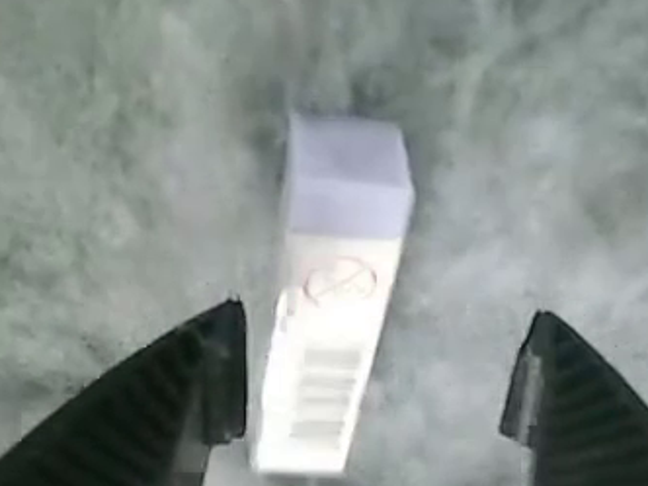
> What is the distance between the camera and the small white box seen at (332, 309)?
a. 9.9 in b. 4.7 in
b.
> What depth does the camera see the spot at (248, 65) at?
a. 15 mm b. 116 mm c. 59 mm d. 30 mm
b.
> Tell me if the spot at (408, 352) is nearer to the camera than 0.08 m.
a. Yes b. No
b.
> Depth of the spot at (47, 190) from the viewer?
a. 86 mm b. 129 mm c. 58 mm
b.
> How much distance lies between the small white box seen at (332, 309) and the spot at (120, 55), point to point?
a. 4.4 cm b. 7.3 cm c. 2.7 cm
a.
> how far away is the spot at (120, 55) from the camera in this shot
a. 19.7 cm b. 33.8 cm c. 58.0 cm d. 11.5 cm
d.
